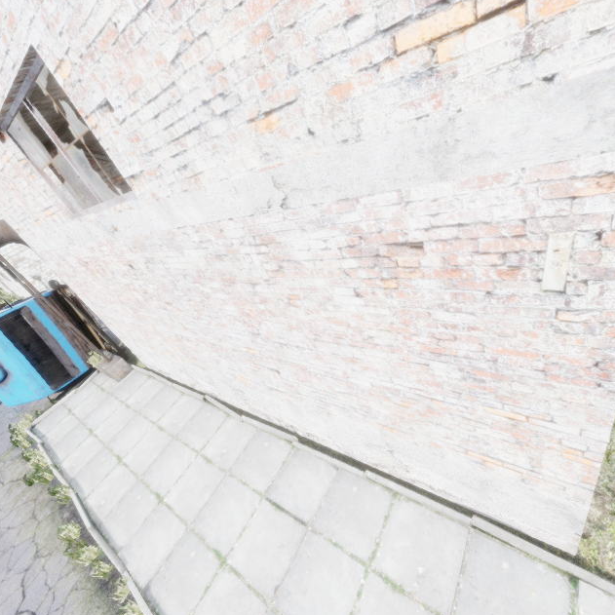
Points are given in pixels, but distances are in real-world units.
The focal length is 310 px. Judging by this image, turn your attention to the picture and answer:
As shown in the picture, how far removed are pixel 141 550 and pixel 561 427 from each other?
6.49 m

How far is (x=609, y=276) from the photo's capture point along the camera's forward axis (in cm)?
153

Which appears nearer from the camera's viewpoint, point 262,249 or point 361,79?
point 361,79

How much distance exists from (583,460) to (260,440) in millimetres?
5128

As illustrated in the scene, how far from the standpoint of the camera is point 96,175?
27.6ft

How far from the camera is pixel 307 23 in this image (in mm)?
1508

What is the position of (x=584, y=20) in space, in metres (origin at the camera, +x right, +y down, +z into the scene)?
(0.95, -0.98, 1.07)

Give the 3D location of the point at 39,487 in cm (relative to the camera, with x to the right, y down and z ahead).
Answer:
(-656, 441, 759)

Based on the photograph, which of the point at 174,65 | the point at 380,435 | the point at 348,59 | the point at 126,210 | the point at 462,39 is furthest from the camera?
the point at 380,435

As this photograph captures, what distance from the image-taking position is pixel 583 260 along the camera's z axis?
1549 mm

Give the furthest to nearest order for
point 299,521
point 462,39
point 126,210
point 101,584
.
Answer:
1. point 101,584
2. point 299,521
3. point 126,210
4. point 462,39

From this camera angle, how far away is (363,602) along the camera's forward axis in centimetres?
381

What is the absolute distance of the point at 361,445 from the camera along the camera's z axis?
471cm

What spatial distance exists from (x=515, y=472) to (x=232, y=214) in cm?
362

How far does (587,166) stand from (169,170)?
2.92 m

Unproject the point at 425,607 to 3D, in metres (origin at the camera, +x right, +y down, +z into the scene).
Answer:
(1.35, 3.45, 3.59)

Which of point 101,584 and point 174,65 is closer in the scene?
point 174,65

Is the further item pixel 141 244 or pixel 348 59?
pixel 141 244

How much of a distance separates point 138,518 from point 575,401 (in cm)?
713

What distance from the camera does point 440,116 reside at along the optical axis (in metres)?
1.47

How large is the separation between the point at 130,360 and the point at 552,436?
1190cm

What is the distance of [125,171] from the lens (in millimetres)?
3199

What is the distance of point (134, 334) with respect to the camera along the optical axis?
792cm
